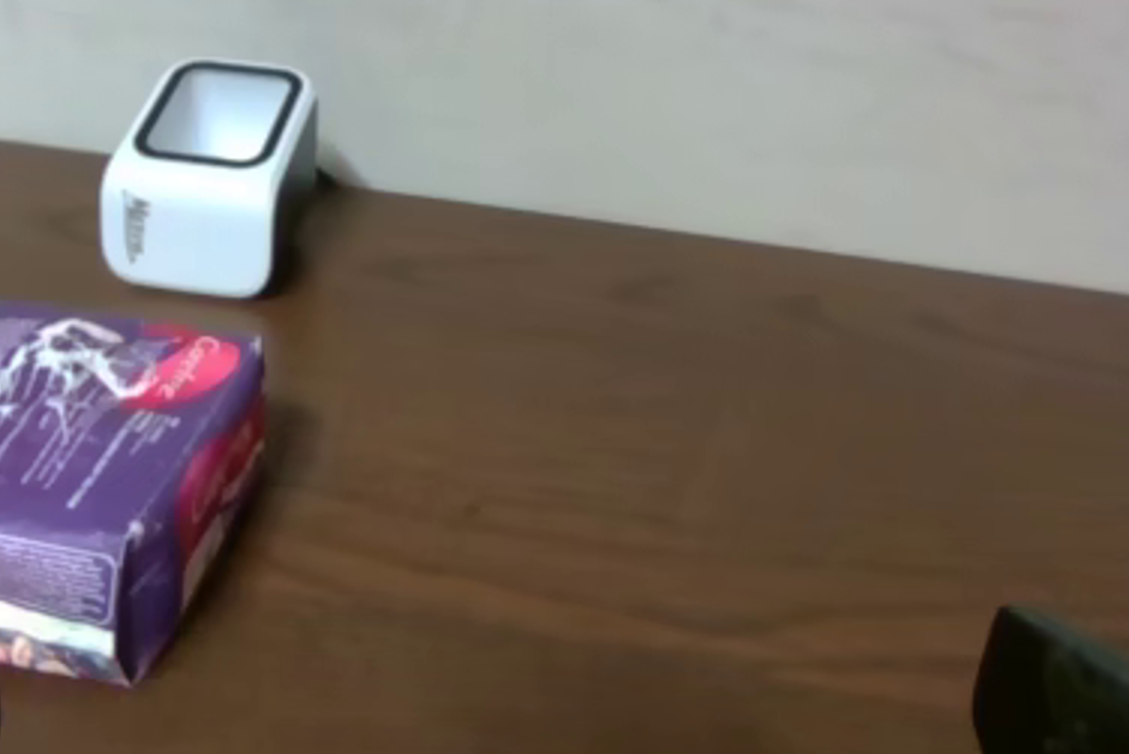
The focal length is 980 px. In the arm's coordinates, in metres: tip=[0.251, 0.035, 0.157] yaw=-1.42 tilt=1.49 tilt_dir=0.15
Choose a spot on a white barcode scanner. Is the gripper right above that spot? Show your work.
White barcode scanner: pixel (211, 181)
Spot straight below the gripper: below the image
Error right in the image: about -0.122 m
Error up in the image: about 0.370 m
Image right, in the arm's axes = (cos(yaw), sin(yaw)) = (cos(-1.42), sin(-1.42)) = (0.150, -0.989)
Image up, in the arm's axes = (-sin(yaw), cos(yaw)) = (0.989, 0.150)
Move = error right * image right + error up * image up = -0.122 * (0.150, -0.989) + 0.370 * (0.989, 0.150) = (0.348, 0.176) m
Target = tip + move = (0.251, 0.035) + (0.348, 0.176) = (0.599, 0.211) m
Length of the move = sqrt(0.348^2 + 0.176^2) = 0.390 m
Lined up (within 0.02 m)? 0.390 >= 0.02, so no
